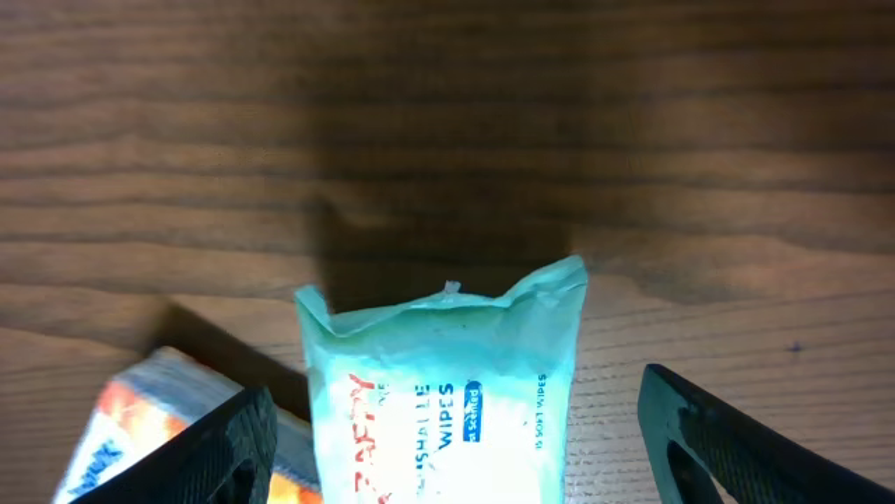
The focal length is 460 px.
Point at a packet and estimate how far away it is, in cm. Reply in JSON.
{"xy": [439, 370], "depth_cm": 11.2}
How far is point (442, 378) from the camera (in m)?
0.11
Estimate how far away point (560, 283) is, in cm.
12.2
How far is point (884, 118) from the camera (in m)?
0.13
